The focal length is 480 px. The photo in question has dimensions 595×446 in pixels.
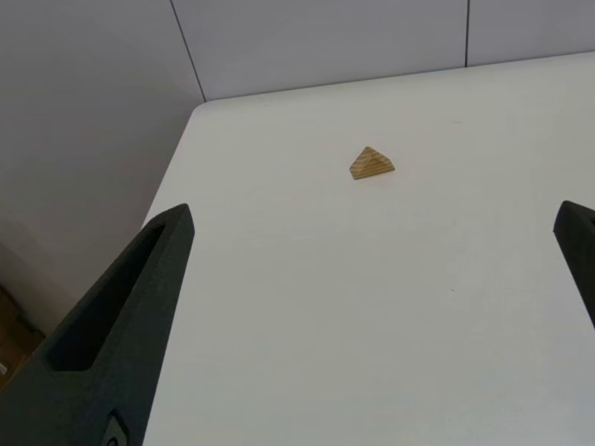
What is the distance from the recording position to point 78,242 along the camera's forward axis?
0.974m

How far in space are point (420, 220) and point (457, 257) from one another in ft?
0.198

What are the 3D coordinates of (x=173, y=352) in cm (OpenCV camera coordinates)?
(-10.0, 10.6, 40.0)

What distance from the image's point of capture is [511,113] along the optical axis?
58.4 centimetres

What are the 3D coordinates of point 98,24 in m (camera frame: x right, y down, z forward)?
(-0.268, -0.269, 0.691)

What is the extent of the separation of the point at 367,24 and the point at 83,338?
0.659m

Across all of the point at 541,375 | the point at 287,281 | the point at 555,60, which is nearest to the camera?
the point at 541,375

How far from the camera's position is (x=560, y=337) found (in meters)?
0.344

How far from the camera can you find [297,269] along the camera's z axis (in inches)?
17.58

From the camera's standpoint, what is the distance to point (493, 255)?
16.42 inches

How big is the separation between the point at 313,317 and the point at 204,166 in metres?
0.282

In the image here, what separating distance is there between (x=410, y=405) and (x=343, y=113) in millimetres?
424

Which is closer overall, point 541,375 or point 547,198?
point 541,375

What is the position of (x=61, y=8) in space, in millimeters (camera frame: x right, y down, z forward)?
(-310, -285, 679)

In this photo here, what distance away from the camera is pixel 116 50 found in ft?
2.337

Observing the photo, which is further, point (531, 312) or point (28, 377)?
point (531, 312)

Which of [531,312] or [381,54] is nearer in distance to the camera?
[531,312]

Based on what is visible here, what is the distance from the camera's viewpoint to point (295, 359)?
0.373m

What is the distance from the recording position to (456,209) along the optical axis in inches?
18.51

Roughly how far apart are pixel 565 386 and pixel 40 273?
3.380ft

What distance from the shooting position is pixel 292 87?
0.730m

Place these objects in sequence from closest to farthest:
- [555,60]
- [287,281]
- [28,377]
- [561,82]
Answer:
[28,377]
[287,281]
[561,82]
[555,60]

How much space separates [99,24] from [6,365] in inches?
33.07
